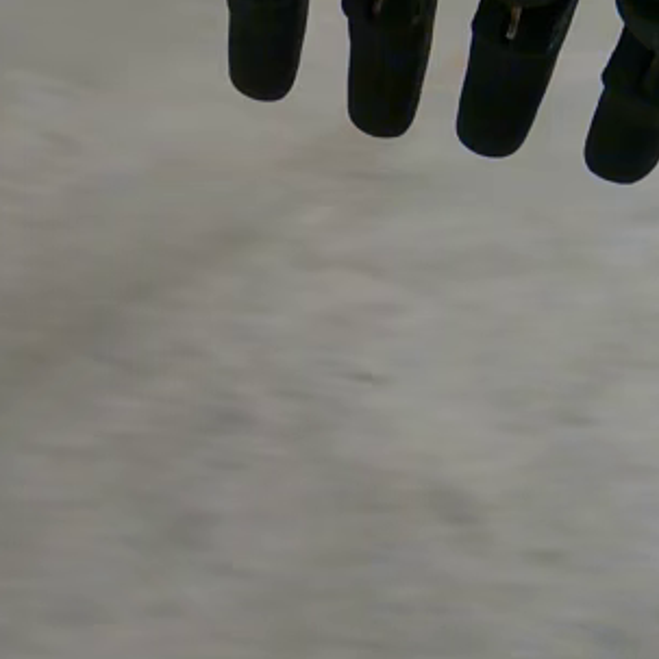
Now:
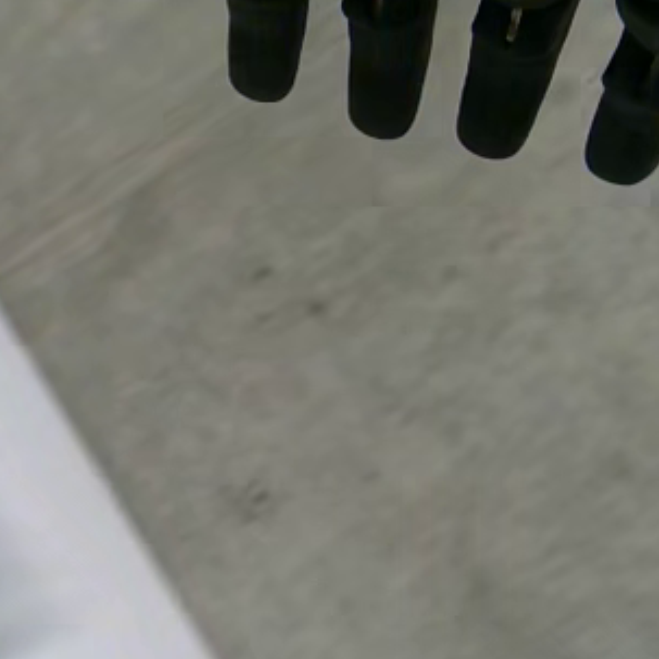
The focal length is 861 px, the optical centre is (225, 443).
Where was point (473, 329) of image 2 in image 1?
out of view
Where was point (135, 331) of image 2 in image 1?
out of view
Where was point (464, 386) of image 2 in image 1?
out of view
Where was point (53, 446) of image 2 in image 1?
out of view
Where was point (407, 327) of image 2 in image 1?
out of view
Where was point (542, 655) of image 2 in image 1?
out of view
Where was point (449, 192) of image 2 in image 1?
out of view
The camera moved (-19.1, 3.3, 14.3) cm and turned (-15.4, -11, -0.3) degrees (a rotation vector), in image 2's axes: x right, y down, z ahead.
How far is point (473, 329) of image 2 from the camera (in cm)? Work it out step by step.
Same point in image 1: out of view, so can't triangulate
Depth ~ 49.7 cm
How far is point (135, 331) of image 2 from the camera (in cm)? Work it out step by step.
Same point in image 1: out of view, so can't triangulate
Depth ~ 53.2 cm
